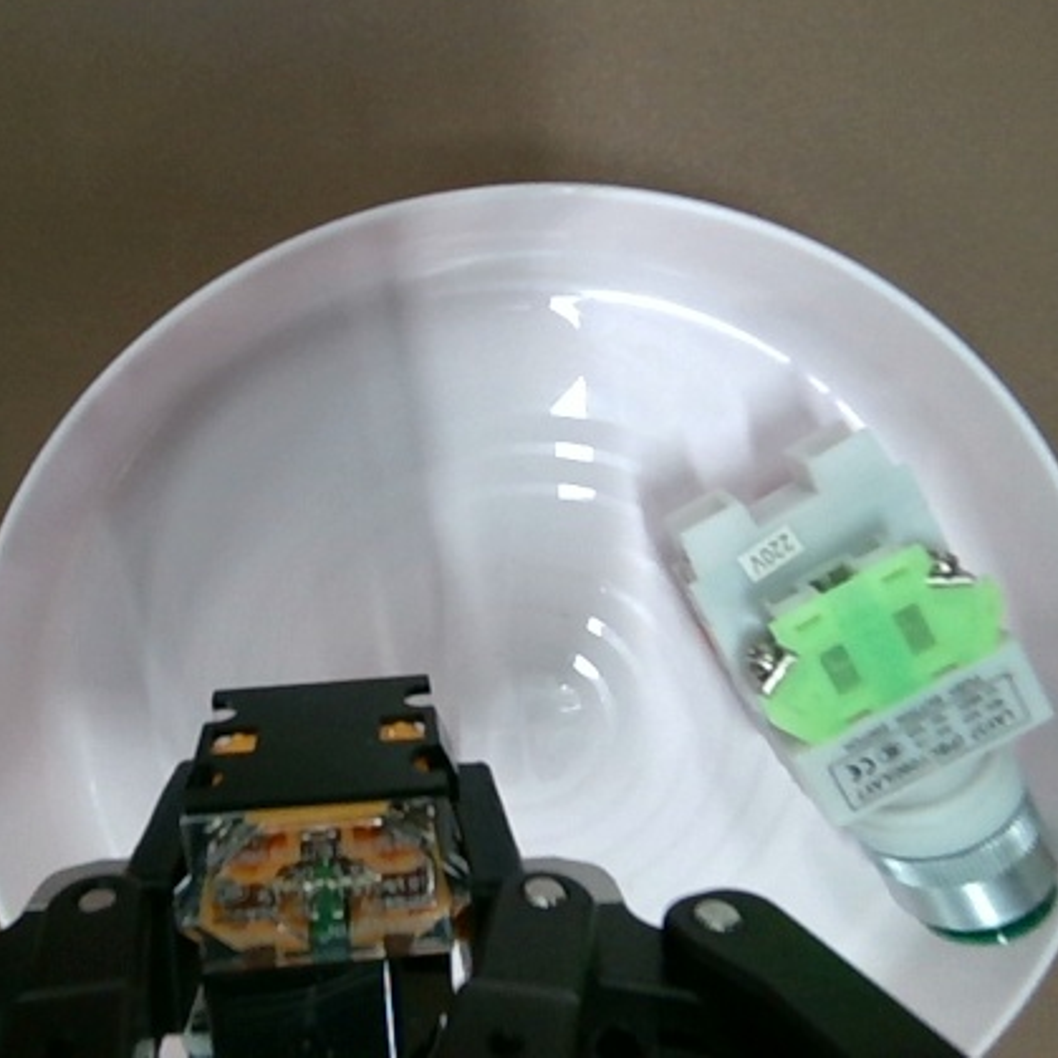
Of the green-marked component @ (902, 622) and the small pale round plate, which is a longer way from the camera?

I'd go with the small pale round plate.

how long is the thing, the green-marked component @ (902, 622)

Around 1.4in, longest side.

